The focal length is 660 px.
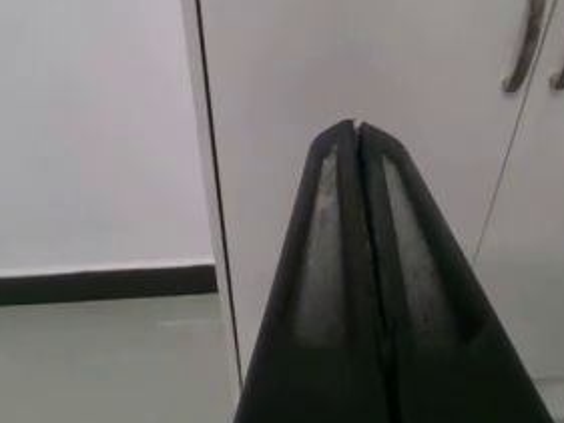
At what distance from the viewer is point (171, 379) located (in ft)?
3.74

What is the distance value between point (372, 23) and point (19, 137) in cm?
64.5

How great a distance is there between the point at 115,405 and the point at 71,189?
0.37m

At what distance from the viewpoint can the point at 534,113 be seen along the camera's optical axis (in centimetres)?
58.4

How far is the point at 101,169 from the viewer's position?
39.92 inches

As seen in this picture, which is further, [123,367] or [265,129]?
[123,367]

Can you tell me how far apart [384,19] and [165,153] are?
1.854 feet

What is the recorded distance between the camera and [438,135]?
1.952 feet

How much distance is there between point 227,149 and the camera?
579 mm

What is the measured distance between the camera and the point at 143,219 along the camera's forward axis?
1.10 meters

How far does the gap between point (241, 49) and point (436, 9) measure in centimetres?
15.4

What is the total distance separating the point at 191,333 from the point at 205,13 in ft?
2.67

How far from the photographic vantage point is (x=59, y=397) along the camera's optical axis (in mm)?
1122

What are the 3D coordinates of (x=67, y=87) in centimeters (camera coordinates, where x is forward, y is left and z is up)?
(89.6, 29.5, 17.1)

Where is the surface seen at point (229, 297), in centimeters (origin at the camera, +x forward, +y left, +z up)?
(74.1, 6.0, -9.5)

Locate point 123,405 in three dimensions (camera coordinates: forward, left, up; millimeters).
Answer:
(1115, 265, -322)

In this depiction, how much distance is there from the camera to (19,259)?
1.16 meters

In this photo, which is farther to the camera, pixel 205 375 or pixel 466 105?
pixel 205 375

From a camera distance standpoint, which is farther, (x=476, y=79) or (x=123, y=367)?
(x=123, y=367)

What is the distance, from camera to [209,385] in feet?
3.73

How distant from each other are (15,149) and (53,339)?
0.39 metres
